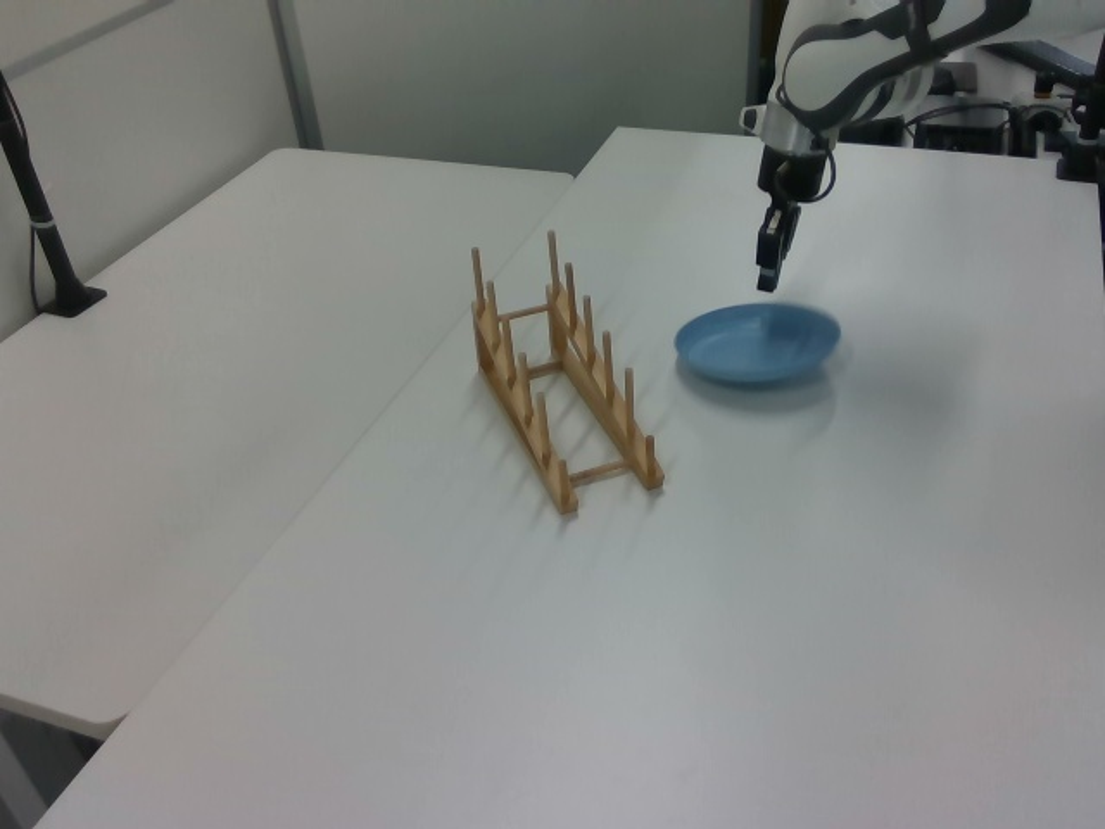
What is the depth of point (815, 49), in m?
1.060
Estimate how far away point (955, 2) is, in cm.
96.5
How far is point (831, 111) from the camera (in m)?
1.070
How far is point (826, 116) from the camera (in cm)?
107.7
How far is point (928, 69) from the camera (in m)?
1.123
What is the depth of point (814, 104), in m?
1.072
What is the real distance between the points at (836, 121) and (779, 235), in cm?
18.7
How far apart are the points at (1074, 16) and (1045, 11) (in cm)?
2.7
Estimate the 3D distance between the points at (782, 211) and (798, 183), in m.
0.036
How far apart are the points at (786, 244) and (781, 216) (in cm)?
4.3
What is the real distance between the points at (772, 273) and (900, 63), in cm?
34.3
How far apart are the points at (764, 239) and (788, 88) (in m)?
0.207
